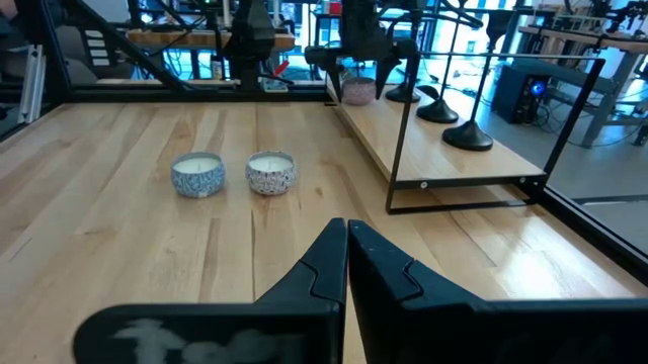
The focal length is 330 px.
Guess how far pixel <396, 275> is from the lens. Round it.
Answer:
Somewhere near 7cm.
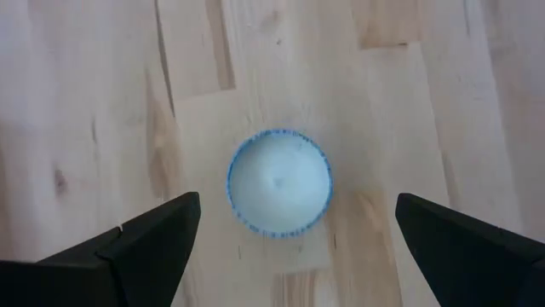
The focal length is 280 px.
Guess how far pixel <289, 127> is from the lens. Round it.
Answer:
Somewhere near 17cm.
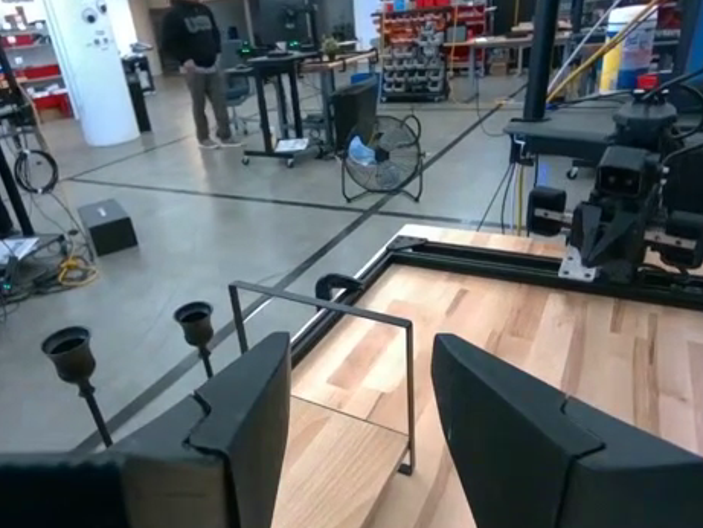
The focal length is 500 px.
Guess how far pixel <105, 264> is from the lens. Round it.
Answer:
Somewhere near 255cm.
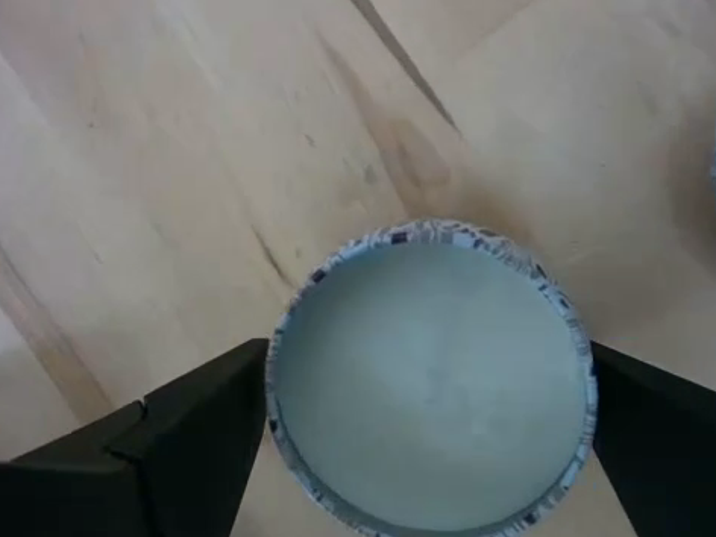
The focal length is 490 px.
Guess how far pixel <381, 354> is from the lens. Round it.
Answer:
Somewhere near 9cm.
